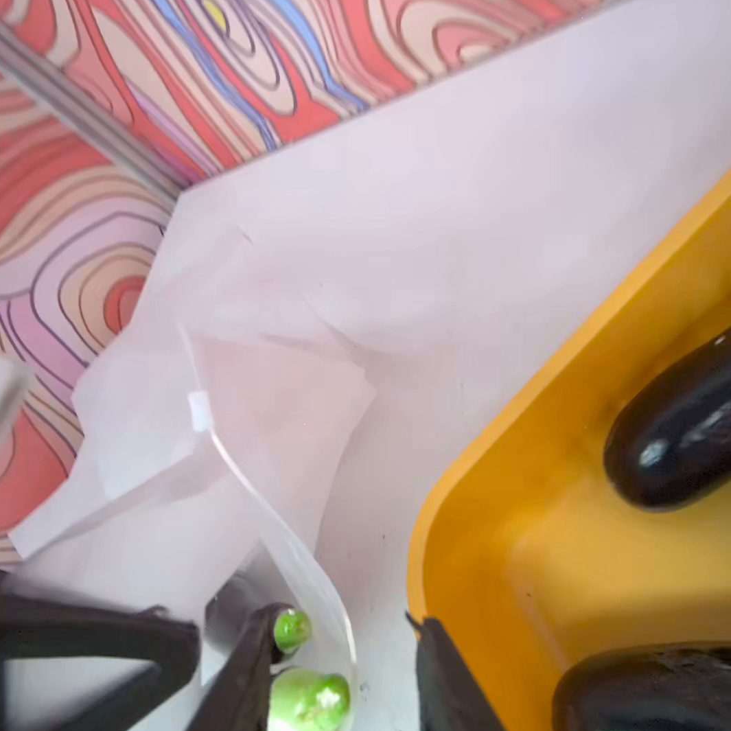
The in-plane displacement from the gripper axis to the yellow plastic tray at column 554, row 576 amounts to 98 mm to the right and 88 mm down.
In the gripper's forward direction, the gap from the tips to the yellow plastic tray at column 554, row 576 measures 96 mm.
